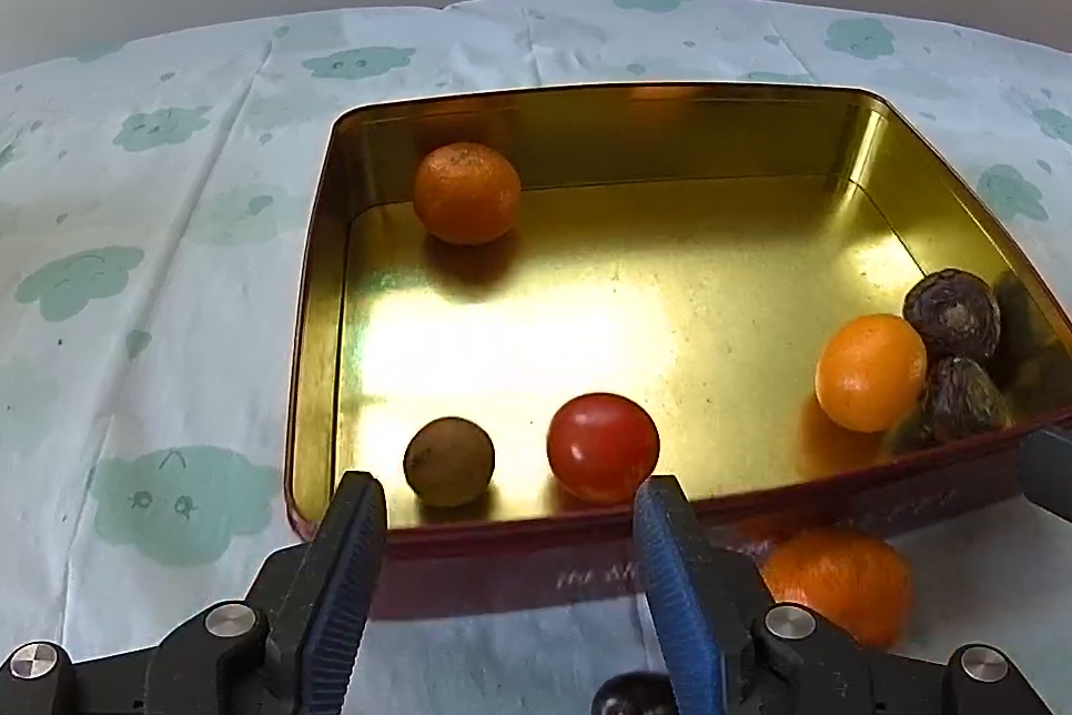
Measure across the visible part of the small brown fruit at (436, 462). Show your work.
Actual span: about 2.5 cm
Edge pixels: (404, 462), (494, 462)
Span in the image = 494 - 404 = 90 px
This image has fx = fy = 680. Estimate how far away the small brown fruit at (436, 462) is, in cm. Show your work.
Distance from the camera = focal length * actual span / span in the image = 680 * 2.5 / 90 = 18.9 cm
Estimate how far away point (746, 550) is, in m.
0.15
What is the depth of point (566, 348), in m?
0.23
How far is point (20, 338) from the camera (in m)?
0.24
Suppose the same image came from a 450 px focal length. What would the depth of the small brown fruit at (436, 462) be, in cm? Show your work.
Distance from the camera = focal length * actual span / span in the image = 450 * 2.5 / 90 = 12.5 cm
